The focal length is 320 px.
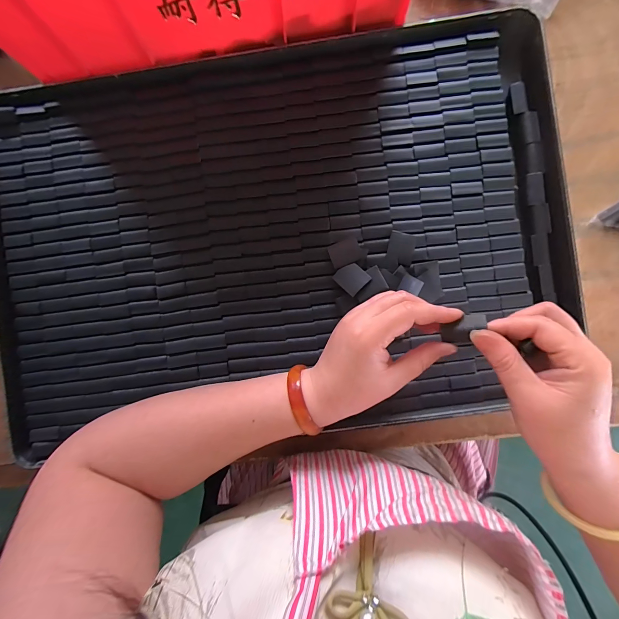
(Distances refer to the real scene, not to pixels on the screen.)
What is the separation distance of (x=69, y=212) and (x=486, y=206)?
1.409 feet

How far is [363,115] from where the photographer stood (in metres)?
0.329

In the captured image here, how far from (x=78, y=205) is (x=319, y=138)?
0.257m

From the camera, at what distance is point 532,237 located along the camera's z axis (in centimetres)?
32.6

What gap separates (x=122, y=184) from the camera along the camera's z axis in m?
0.341

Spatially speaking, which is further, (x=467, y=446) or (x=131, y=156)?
(x=467, y=446)

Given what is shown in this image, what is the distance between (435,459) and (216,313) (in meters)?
0.346

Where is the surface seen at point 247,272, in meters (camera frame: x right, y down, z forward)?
(-0.065, -0.038, 0.332)

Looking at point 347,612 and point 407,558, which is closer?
point 347,612

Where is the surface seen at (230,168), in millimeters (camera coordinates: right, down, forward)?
(-82, -147, 335)

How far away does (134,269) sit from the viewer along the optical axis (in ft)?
1.094

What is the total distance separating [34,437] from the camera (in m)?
0.331

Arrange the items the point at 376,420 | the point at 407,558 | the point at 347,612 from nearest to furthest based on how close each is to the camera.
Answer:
the point at 347,612, the point at 407,558, the point at 376,420

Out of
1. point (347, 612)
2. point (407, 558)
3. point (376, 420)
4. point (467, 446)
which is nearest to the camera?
point (347, 612)

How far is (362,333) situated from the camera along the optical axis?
0.772 feet

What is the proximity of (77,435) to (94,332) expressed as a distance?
11.2 cm

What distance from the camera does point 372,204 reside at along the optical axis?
329mm

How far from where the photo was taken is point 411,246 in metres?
0.324

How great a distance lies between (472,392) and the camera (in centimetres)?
31.9

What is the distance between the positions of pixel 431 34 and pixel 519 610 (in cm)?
49.1

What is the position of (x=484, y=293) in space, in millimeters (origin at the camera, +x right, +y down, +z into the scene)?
(179, -16, 323)

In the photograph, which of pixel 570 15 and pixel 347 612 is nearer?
pixel 347 612

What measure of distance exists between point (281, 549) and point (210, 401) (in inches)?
4.86
